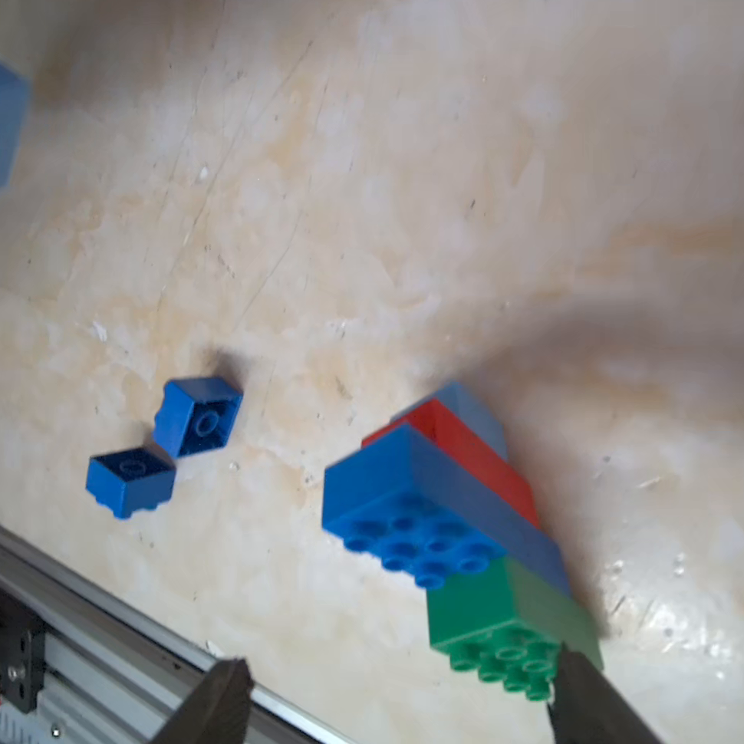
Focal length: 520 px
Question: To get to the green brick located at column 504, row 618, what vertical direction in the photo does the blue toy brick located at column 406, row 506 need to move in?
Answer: Down.

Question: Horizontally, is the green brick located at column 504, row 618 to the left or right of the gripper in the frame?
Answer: Right.

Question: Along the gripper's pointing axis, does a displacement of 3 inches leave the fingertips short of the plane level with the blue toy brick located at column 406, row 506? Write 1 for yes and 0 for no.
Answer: 0

